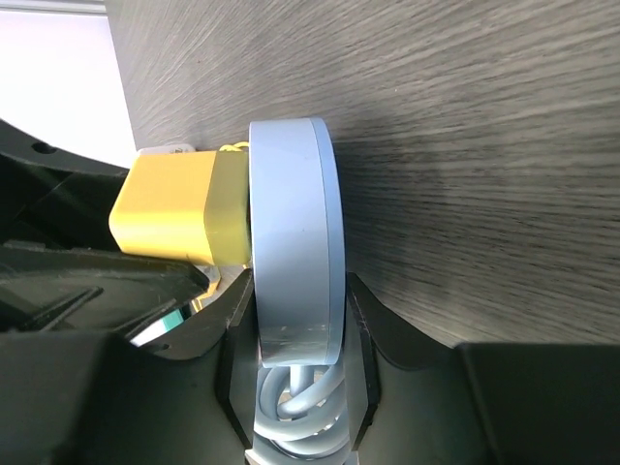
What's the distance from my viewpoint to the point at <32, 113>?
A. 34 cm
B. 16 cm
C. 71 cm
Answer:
C
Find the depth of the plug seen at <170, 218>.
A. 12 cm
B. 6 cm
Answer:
A
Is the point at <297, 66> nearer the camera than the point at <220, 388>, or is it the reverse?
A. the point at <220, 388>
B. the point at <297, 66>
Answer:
A
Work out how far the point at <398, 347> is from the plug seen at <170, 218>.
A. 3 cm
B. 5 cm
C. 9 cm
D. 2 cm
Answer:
C
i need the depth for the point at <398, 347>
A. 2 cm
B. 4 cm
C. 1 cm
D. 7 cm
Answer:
D
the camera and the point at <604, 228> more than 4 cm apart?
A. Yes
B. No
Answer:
A
